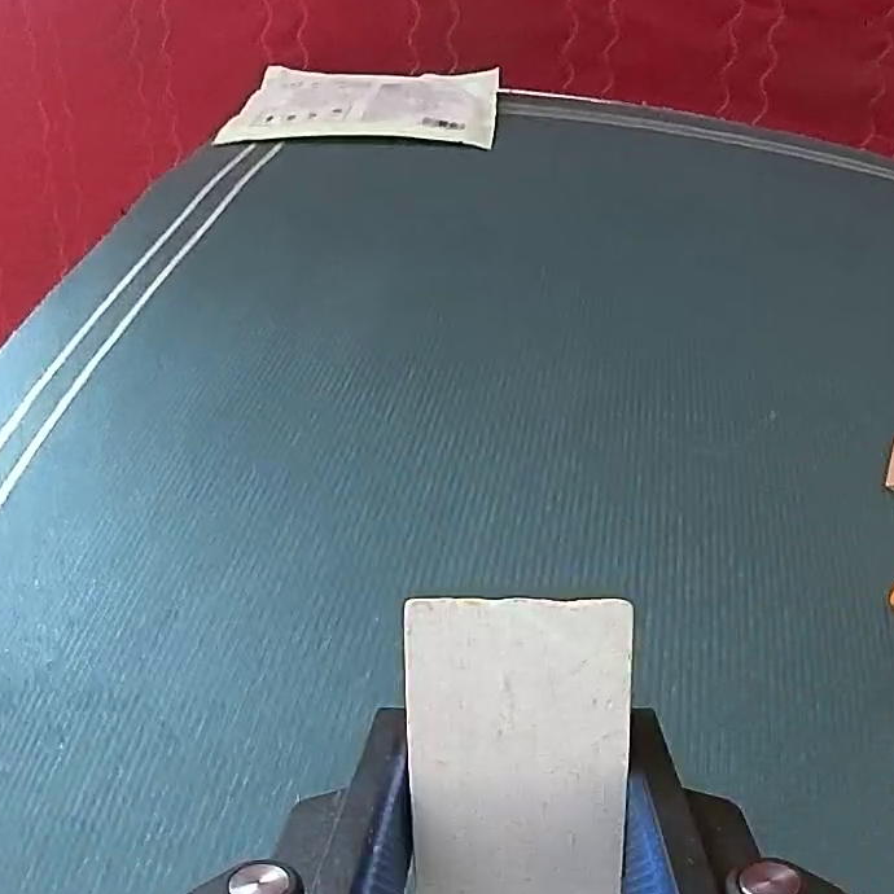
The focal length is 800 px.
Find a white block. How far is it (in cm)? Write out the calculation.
Position in the image: (515, 691)
Endpoints: (411, 789), (625, 789)
Apparent size = 625 − 411 = 214 px
Real size ≈ 2.9 cm
Distance from the camera = focal length × real size ÷ apparent size = 800 × 2.9 ÷ 214 = 10.8 cm
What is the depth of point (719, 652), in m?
0.18
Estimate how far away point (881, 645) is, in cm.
18.3
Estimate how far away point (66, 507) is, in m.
0.19
